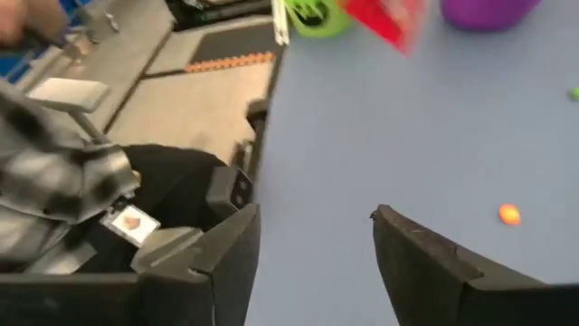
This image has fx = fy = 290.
Can you tell how far the spot at [103, 90] is from the camera in millimeters? Format: JSON
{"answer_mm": 713}

Can you tell how far the spot at [376, 119] is from the camera in millimeters? Format: JSON
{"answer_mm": 357}

Can you tell how far the spot at [166, 17] is from the camera in millimeters? Format: JSON
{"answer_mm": 2775}

